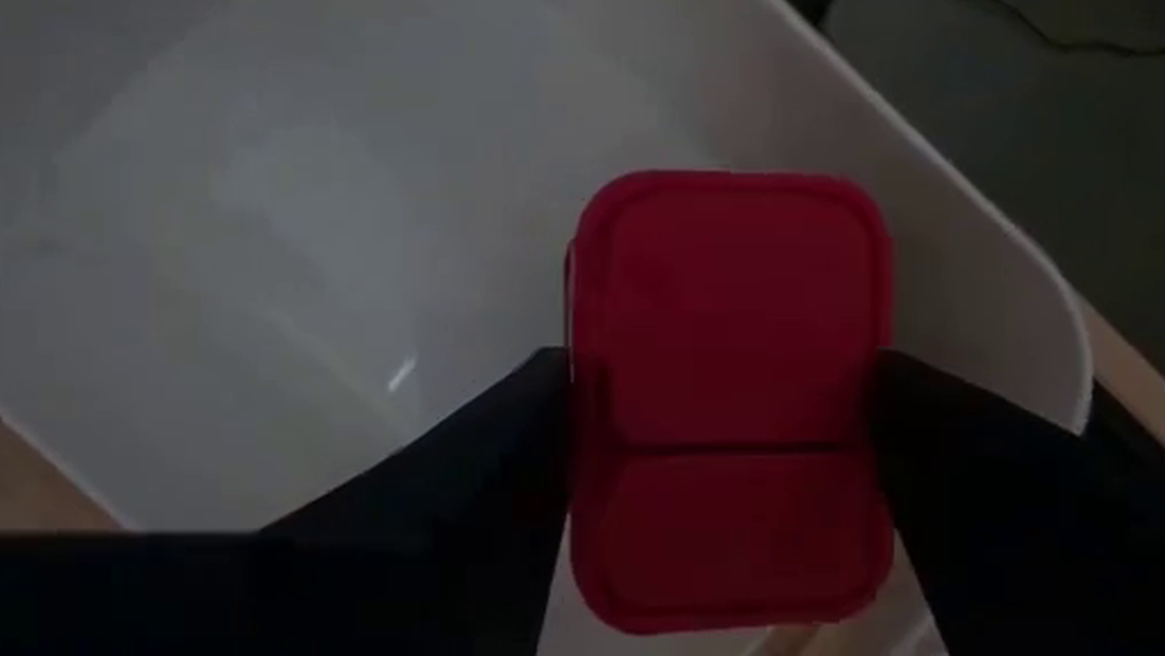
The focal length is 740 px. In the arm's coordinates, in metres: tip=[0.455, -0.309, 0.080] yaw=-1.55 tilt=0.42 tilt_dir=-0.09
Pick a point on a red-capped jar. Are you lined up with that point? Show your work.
Red-capped jar: at (731, 395)
Going straight down, the gripper lands at: (735, 376)
Gap right in the picture: about -0.001 m
Gap up in the picture: about -0.002 m
Picture right, in the arm's axes = (cos(yaw), sin(yaw)) = (cos(-1.55), sin(-1.55)) = (0.021, -1.000)
Picture up, in the arm's axes = (-sin(yaw), cos(yaw)) = (1.000, 0.021)
Move = gap right * picture right + gap up * picture up = -0.001 * (0.021, -1.000) + (-0.002) * (1.000, 0.021) = (-0.002, 0.001) m
Goal = tip + move = (0.455, -0.309) + (-0.002, 0.001) = (0.453, -0.308) m
Distance to move = sqrt((-0.002)^2 + 0.001^2) = 0.002 m
Lined up (within 0.02 m)? 0.002 < 0.02, so yes
